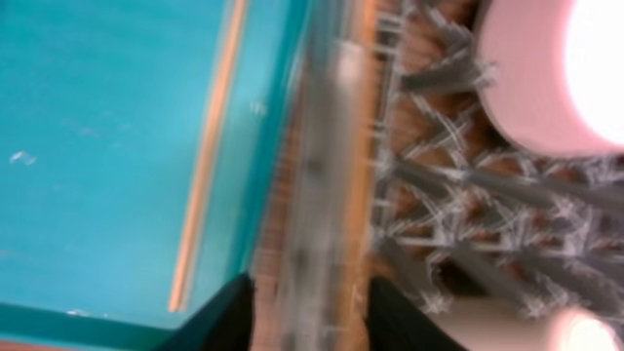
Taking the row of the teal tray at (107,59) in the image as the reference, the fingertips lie below it.
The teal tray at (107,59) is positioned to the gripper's left.
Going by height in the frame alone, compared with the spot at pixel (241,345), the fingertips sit higher.
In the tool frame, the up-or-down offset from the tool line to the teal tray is 55 mm up.
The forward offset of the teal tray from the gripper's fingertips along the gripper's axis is 134 mm.
